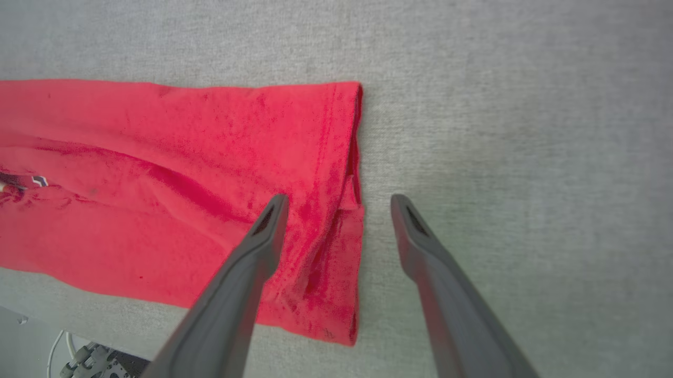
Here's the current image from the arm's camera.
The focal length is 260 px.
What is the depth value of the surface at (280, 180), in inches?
5.7in
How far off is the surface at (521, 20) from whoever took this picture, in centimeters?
12.4cm
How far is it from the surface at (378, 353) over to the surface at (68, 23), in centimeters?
34.7cm
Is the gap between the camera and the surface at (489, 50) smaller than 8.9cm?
No
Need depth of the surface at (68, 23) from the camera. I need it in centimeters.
20.4cm
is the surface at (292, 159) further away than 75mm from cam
Yes
